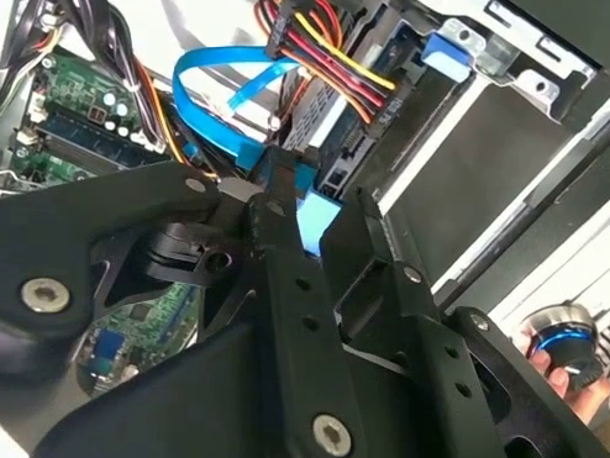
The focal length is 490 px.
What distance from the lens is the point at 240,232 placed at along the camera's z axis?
114mm

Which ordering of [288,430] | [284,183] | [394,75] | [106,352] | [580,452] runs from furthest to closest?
[106,352]
[394,75]
[284,183]
[580,452]
[288,430]

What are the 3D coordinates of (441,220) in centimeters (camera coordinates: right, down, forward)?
(7.5, -0.5, 27.5)

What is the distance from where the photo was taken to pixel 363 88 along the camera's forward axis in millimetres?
178

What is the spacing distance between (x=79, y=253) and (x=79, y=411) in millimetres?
25

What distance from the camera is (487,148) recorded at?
26.0cm

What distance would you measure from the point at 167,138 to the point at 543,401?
0.235 m

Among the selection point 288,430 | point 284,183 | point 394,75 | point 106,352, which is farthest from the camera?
point 106,352

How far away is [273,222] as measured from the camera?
0.108 meters

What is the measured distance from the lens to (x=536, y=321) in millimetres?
462

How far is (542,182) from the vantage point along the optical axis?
0.625 ft

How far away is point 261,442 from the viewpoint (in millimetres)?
66

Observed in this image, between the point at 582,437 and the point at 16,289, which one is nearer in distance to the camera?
the point at 16,289

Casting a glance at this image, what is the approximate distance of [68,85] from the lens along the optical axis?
31.2 cm

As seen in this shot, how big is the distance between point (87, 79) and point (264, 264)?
0.278 metres

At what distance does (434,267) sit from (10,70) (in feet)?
0.938

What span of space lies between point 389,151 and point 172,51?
0.193 m

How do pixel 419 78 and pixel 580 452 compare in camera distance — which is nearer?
pixel 580 452

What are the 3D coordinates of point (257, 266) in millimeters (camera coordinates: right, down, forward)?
(-9, 7, 93)

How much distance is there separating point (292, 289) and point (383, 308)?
0.117ft

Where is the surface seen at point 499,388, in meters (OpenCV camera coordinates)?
(0.042, 0.035, 0.108)

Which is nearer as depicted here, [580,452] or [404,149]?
[580,452]

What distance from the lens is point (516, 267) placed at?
0.674 feet
